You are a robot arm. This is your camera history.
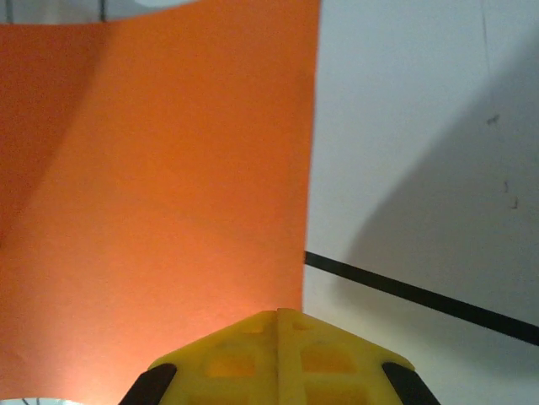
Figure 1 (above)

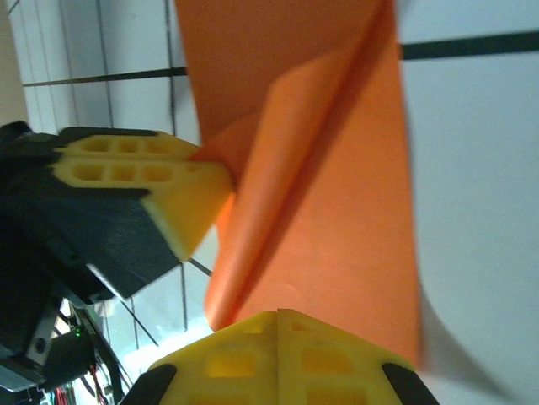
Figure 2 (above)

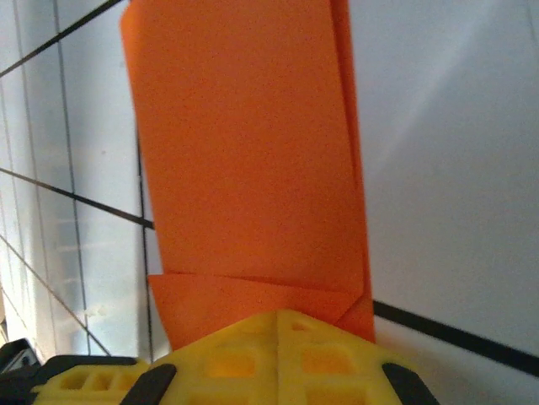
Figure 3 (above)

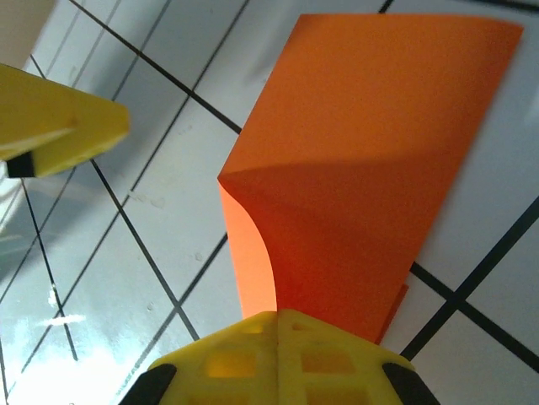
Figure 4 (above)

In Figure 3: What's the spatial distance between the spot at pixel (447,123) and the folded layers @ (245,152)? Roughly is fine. roughly 57mm
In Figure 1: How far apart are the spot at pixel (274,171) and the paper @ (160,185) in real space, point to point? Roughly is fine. roughly 54mm
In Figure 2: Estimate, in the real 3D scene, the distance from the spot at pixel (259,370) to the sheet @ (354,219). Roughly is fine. roughly 55mm
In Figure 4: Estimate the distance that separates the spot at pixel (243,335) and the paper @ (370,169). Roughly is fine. roughly 90mm
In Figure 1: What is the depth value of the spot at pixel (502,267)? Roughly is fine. roughly 68mm
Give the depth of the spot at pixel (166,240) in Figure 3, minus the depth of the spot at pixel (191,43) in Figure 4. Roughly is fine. -101mm
